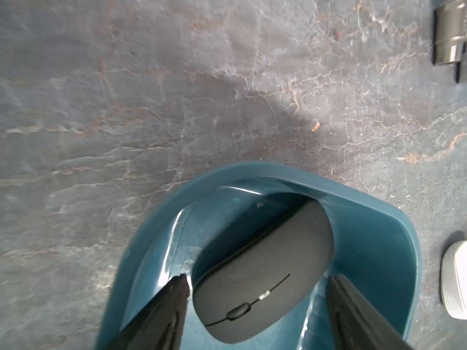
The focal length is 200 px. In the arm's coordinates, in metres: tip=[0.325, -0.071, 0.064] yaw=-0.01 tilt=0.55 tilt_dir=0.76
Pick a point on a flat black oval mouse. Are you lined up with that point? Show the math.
Flat black oval mouse: pixel (274, 256)
Going straight down, the gripper lands at: (232, 257)
Offset right in the image ~ 0.027 m
Offset up in the image ~ -0.002 m
Image right, in the arm's axes = (cos(yaw), sin(yaw)) = (cos(-0.01), sin(-0.01)) = (1.000, -0.010)
Image up, in the arm's axes = (-sin(yaw), cos(yaw)) = (0.010, 1.000)
Move = offset right * image right + offset up * image up = 0.027 * (1.000, -0.010) + (-0.002) * (0.010, 1.000) = (0.027, -0.002) m
Target = tip + move = (0.325, -0.071) + (0.027, -0.002) = (0.352, -0.073) m
Distance to move = sqrt(0.027**2 + (-0.002)**2) = 0.027 m
Lined up (within 0.02 m)? 0.027 >= 0.02, so no
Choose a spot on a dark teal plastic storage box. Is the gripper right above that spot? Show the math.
Dark teal plastic storage box: pixel (371, 205)
Going straight down, the gripper lands at: (232, 257)
Offset right in the image ~ 0.059 m
Offset up in the image ~ 0.036 m
Image right, in the arm's axes = (cos(yaw), sin(yaw)) = (cos(-0.01), sin(-0.01)) = (1.000, -0.010)
Image up, in the arm's axes = (-sin(yaw), cos(yaw)) = (0.010, 1.000)
Move = offset right * image right + offset up * image up = 0.059 * (1.000, -0.010) + 0.036 * (0.010, 1.000) = (0.059, 0.035) m
Target = tip + move = (0.325, -0.071) + (0.059, 0.035) = (0.384, -0.036) m
Distance to move = sqrt(0.059**2 + 0.035**2) = 0.069 m
Lined up (within 0.02 m)? 0.069 >= 0.02, so no
